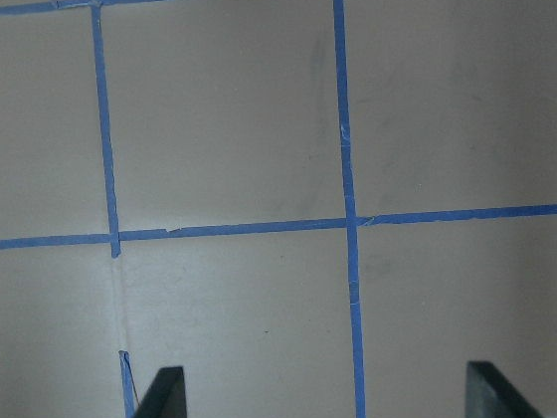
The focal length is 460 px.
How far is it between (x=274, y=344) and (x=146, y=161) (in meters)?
0.231

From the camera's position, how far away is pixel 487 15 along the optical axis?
1.446ft

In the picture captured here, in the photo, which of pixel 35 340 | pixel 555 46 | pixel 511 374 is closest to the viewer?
pixel 555 46

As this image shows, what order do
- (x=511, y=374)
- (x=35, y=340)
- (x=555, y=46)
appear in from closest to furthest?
1. (x=555, y=46)
2. (x=511, y=374)
3. (x=35, y=340)

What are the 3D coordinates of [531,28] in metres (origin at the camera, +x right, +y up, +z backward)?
(0.244, 0.174, -0.439)

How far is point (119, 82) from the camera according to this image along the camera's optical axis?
18.53 inches

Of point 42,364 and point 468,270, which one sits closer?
point 468,270

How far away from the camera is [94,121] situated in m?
0.476

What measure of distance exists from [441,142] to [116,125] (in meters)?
0.327

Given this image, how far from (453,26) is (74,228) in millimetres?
432

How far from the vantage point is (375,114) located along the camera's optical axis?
456mm

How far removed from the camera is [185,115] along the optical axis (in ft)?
1.540

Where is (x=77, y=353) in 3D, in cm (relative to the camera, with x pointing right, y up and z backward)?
(-21.6, -15.5, -50.0)

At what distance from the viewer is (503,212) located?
456 millimetres

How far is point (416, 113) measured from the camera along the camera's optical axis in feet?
1.489

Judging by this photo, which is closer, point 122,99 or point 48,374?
point 122,99

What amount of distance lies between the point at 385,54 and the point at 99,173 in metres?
0.312

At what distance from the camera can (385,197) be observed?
0.463 metres

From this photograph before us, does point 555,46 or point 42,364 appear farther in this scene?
point 42,364

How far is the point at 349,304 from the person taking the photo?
18.70 inches

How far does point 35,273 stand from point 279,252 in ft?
0.856

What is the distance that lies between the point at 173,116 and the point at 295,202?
0.495 feet

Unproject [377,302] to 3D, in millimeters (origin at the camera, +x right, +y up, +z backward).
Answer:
(102, -95, -473)
